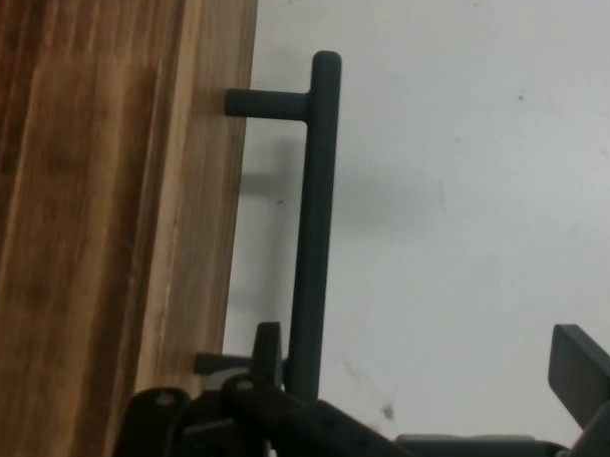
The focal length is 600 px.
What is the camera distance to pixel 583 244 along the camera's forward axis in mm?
329

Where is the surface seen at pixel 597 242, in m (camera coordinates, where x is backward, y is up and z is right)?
(-0.329, -0.007, 0.158)

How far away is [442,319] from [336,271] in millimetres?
63

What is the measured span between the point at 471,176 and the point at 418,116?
0.05 meters

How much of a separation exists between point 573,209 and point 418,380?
126mm

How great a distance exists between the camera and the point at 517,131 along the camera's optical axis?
0.35 meters

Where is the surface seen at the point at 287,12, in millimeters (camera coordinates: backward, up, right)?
(-388, 137, -11)

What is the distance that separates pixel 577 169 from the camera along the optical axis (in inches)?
13.41

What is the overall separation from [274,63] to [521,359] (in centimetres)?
22.5

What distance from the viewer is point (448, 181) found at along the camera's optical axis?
346 mm

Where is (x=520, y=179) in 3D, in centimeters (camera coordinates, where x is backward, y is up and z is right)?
(-34.2, 2.7, 12.1)

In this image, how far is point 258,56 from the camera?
38.2 cm

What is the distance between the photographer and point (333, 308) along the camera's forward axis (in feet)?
1.10

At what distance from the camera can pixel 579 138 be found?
345mm

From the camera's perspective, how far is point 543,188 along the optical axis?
0.34 m

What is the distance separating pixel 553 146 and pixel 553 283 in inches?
3.10

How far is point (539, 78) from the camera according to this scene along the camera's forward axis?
35.9 centimetres

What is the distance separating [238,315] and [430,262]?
112mm
